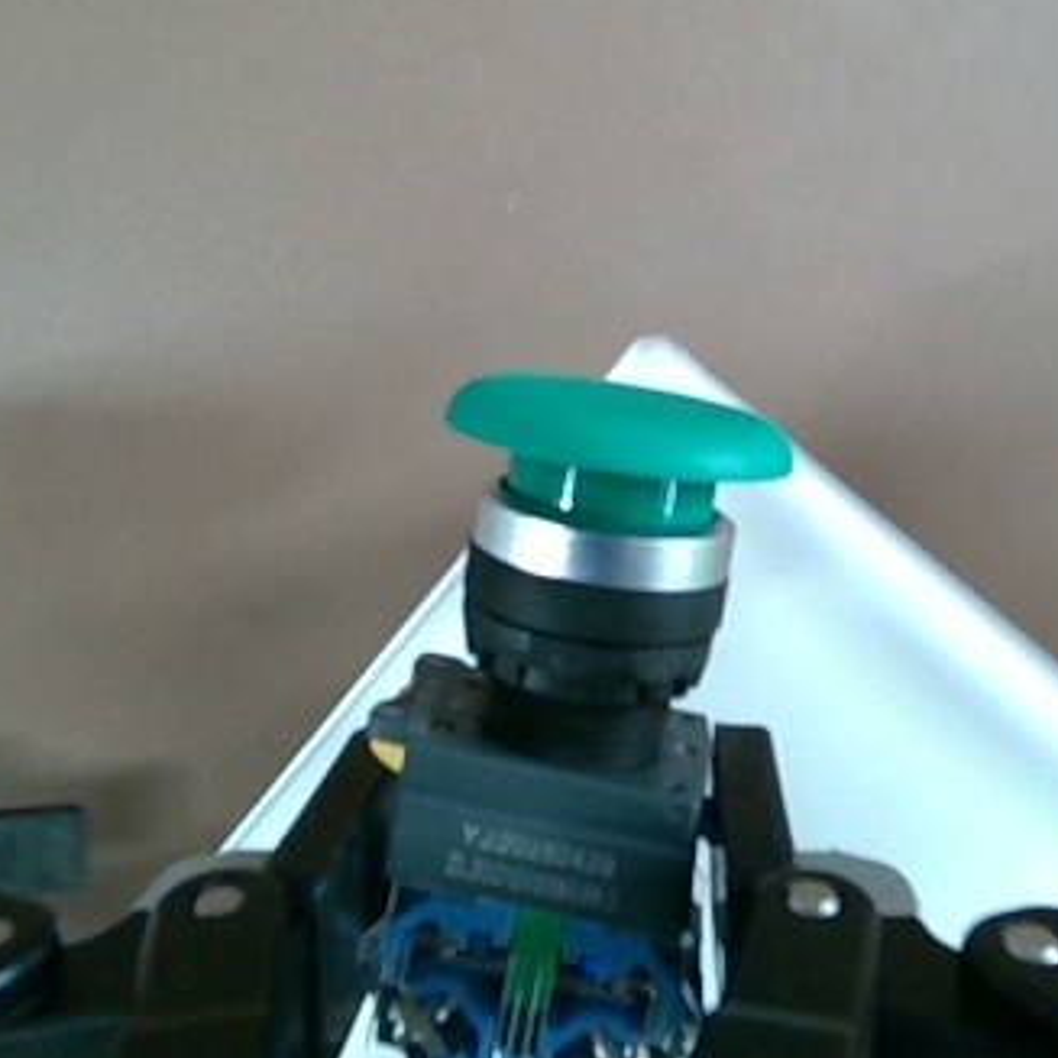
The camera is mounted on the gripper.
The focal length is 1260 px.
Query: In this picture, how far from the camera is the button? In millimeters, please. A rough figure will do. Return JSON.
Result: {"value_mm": 134}
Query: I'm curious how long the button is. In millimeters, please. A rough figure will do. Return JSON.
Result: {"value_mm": 34}
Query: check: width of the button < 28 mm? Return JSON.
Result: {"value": true}
